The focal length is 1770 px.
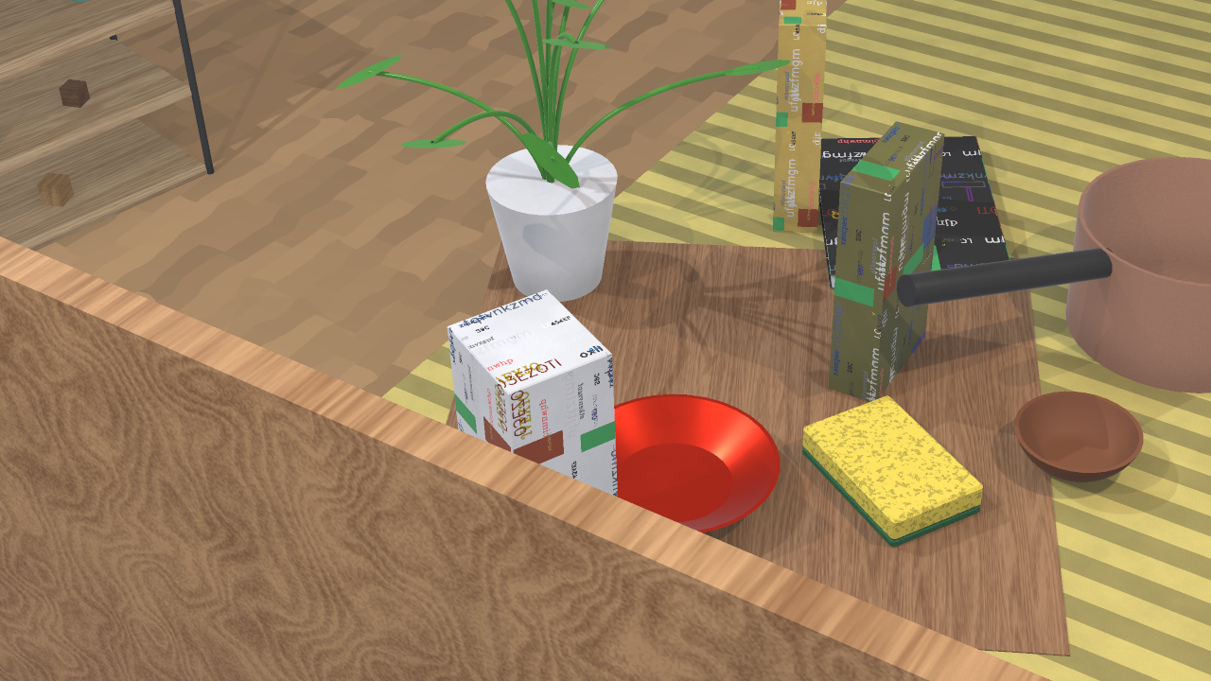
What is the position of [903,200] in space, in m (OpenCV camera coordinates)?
(0.200, -0.094, 1.184)

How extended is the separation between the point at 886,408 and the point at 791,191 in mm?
262

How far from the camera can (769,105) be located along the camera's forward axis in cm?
161.0

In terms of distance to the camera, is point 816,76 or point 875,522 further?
point 816,76

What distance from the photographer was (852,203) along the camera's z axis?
1.178m

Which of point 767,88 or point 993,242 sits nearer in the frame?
point 993,242

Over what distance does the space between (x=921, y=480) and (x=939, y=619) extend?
10.5 centimetres

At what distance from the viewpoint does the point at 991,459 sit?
1.214 meters

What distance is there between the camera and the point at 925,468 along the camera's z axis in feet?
3.847

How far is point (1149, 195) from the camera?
1355 millimetres

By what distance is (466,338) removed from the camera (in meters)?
1.012

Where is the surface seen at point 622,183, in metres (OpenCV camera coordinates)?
(0.026, -0.241, 2.723)

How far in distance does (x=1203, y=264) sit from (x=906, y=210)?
324 mm

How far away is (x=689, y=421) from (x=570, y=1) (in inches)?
12.58

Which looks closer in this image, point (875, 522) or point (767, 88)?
point (875, 522)

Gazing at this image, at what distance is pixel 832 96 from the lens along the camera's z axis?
1618mm

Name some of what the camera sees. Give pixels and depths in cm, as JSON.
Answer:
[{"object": "bowl", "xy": [1078, 435], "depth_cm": 122.4}, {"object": "box", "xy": [881, 255], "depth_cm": 118.9}]

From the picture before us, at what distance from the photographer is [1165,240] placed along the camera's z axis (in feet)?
4.526
